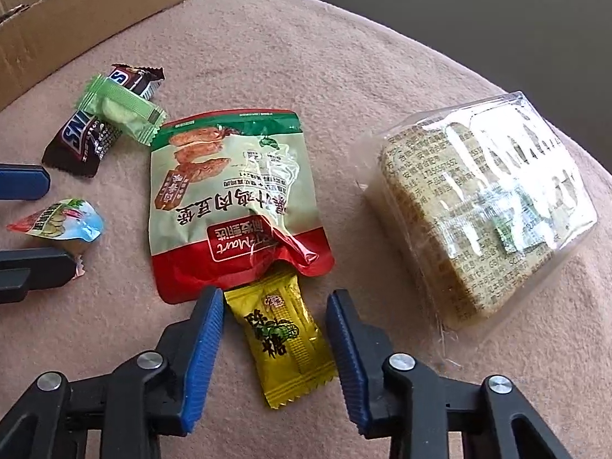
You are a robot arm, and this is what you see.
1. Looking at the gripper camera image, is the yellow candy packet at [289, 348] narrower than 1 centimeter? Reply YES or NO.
NO
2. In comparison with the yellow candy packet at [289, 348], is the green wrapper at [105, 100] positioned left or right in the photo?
Left
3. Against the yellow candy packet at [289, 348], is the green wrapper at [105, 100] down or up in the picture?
Up
